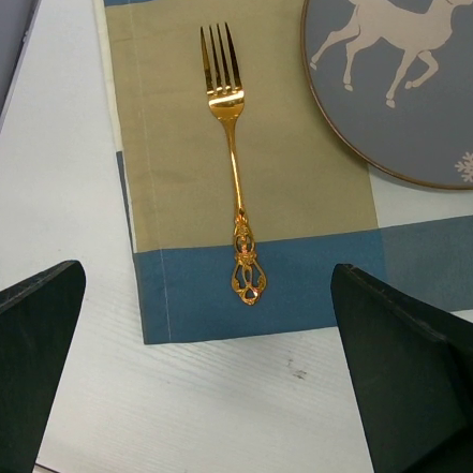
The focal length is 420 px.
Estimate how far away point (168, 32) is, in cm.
32.0
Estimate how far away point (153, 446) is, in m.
0.318
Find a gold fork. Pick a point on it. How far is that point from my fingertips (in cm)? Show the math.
Where the fingertips would meet: at (207, 270), depth: about 14.9 cm
Gold fork: at (225, 94), depth: about 31.3 cm
Ahead = object depth - fingertip depth = 31.3 - 14.9 = 16.4 cm
Right of the fingertips: about 0.7 cm
Down from the fingertips: about -11.2 cm
Total distance = sqrt(ahead^2 + right^2 + down^2) = sqrt(16.4^2 + 0.7^2 + (-11.2)^2) = 19.9 cm
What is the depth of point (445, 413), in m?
0.074
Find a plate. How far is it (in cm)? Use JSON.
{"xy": [438, 59], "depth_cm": 29.5}
